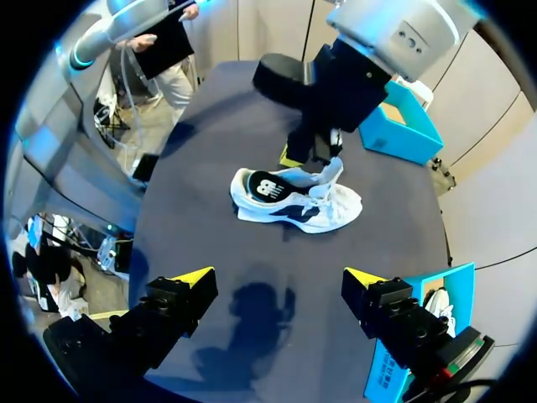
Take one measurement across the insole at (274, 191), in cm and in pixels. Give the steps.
Actual size ≈ 5.4 cm
Endpoints: (271, 202), (280, 177)
Size in pixels = sqrt((280 - 271)^2 + (202 - 177)^2) = 27 px
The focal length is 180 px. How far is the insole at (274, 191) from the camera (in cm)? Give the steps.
Depth = focal length * actual size / size in pixels = 180 * 5.4 / 27 = 36.0 cm
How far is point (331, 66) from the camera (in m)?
0.105
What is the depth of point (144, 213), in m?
0.372
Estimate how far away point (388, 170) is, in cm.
48.7
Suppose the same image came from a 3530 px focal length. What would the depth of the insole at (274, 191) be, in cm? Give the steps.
Depth = focal length * actual size / size in pixels = 3530 * 5.4 / 27 = 706.0 cm
